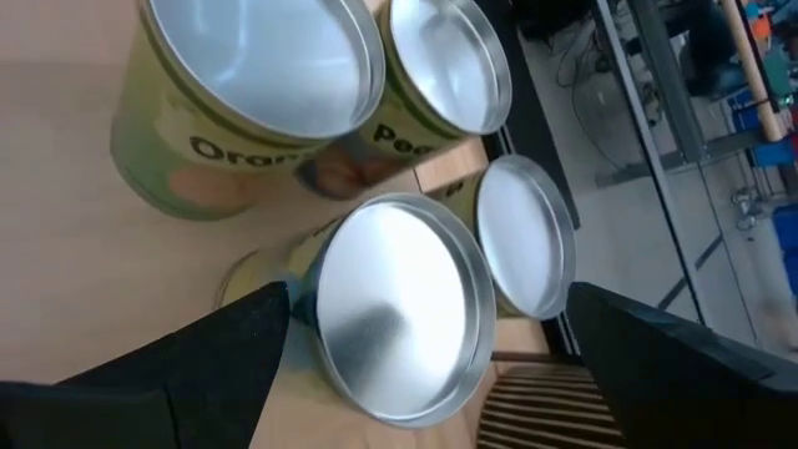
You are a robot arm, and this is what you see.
1. Does the can @ <256, 74> lie left or right of the jaws?
[a] right
[b] left
b
2. In the hand cam, gripper up or down to aim squarely at the can @ <256, 74>?
[a] down
[b] up
b
